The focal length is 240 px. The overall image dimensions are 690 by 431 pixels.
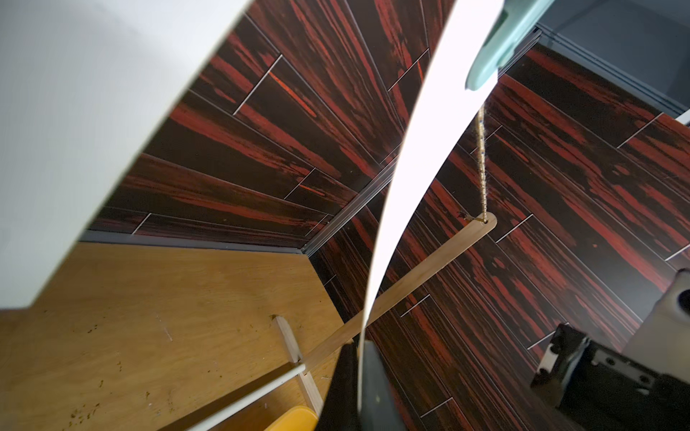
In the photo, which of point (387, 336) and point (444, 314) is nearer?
point (444, 314)

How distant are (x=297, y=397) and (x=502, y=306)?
519 mm

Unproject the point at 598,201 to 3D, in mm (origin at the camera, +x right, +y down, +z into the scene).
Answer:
(574, -37, 565)

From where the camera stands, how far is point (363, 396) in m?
0.067

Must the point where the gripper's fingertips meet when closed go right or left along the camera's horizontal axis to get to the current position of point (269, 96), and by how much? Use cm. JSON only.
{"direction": "left", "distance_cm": 12.6}

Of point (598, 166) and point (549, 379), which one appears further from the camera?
point (598, 166)

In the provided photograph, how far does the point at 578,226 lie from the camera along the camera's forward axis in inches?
22.60

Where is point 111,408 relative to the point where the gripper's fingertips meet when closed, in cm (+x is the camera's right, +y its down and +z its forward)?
(-26.7, 14.5, 17.1)

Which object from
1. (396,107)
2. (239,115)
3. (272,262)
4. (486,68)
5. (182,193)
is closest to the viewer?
(486,68)

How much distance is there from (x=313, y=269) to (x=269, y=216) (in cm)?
26.1

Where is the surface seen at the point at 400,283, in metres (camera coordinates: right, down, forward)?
(0.081, 0.107, 0.421)

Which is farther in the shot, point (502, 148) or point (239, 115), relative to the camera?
point (502, 148)

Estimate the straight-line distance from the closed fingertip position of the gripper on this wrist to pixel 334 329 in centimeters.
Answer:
62.9

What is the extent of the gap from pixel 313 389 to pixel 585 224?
2.464 feet

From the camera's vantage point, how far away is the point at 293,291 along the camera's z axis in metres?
0.642

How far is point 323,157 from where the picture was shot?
54.5 centimetres

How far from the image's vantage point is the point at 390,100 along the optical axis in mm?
529

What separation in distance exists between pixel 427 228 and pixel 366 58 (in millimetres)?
459

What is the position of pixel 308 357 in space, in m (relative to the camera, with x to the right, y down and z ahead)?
(-0.091, 0.261, 0.483)

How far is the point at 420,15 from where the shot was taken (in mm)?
407

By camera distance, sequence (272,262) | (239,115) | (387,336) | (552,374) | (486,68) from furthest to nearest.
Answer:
(387,336) > (272,262) > (239,115) > (552,374) > (486,68)

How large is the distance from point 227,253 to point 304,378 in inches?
11.68

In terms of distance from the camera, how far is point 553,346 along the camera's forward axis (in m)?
0.223

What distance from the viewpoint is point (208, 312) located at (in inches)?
16.71

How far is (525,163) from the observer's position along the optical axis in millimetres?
635

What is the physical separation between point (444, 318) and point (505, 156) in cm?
44.5

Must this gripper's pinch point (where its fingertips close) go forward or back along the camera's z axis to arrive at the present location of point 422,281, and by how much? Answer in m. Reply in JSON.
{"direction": "forward", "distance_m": 0.314}
